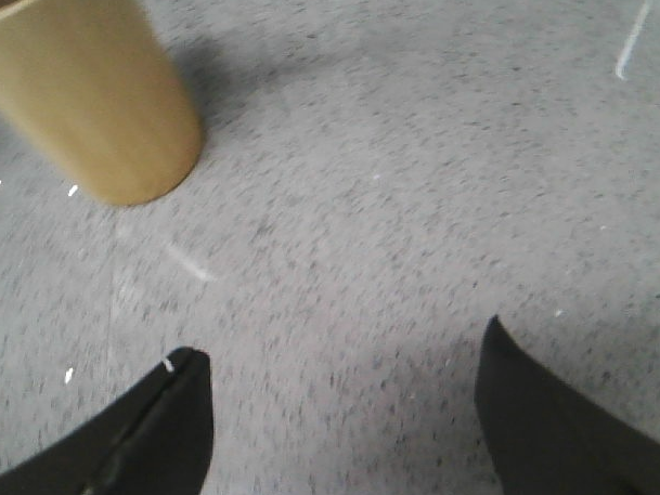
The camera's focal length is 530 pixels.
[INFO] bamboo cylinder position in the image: [96, 96]
